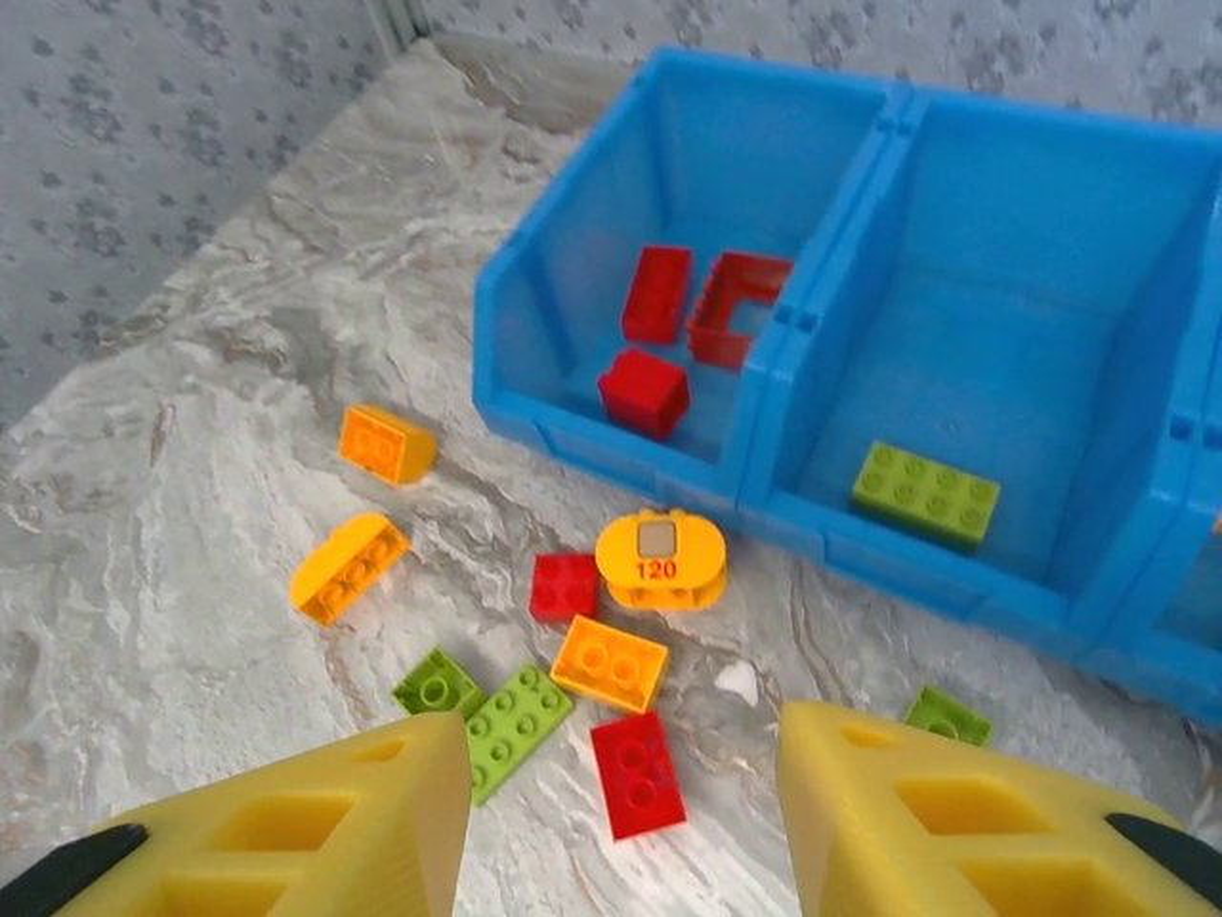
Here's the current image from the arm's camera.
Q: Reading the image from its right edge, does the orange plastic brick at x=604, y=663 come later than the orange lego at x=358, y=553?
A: no
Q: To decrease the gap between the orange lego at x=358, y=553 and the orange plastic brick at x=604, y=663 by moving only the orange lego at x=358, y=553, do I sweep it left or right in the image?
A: right
